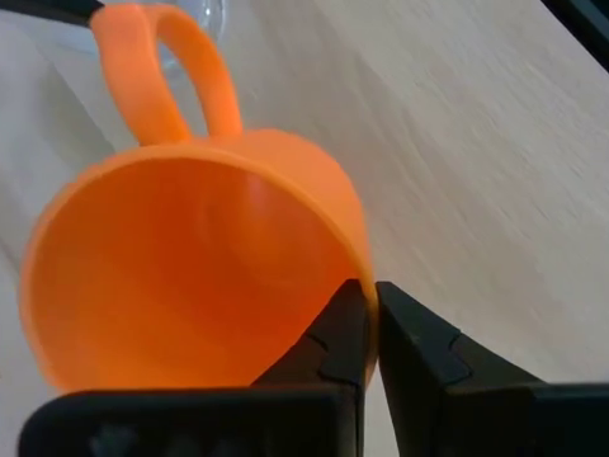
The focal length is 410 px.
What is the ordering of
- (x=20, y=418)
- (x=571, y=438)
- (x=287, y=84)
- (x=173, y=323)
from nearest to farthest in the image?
(x=571, y=438) < (x=173, y=323) < (x=287, y=84) < (x=20, y=418)

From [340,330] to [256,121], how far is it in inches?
5.81

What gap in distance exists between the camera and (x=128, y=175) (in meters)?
0.115

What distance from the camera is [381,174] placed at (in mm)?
185

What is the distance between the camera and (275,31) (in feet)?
0.649

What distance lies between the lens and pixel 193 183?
140mm

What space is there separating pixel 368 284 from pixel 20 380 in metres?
0.308

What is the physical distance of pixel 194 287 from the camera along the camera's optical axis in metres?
0.151

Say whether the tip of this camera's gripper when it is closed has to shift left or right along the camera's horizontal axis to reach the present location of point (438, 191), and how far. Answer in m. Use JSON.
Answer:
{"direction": "right", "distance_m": 0.039}

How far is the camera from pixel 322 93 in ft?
0.630

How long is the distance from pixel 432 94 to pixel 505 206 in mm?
58

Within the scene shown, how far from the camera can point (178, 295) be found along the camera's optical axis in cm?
14.6

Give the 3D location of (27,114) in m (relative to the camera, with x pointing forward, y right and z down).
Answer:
(0.297, -0.189, -0.078)

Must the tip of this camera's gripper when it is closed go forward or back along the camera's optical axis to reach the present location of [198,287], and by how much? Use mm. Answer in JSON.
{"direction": "forward", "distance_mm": 44}

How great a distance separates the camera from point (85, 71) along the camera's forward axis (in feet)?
0.931

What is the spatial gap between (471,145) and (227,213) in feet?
0.349

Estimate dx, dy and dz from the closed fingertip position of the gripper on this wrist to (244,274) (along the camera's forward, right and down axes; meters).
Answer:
(0.051, -0.042, 0.000)

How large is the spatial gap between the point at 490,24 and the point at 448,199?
77 millimetres

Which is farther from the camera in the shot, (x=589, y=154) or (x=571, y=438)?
(x=589, y=154)

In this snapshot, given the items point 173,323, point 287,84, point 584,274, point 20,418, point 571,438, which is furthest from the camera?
point 20,418

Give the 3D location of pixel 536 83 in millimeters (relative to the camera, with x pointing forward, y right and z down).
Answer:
(166, 98, -61)

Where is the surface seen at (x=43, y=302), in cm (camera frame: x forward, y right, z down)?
(10.8, -6.5, 1.9)

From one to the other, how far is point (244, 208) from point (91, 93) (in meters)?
0.193

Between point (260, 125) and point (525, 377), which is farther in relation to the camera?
point (260, 125)

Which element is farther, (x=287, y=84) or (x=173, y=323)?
(x=287, y=84)

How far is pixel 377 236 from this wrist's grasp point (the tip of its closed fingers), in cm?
8.1

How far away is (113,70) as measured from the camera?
0.105 metres
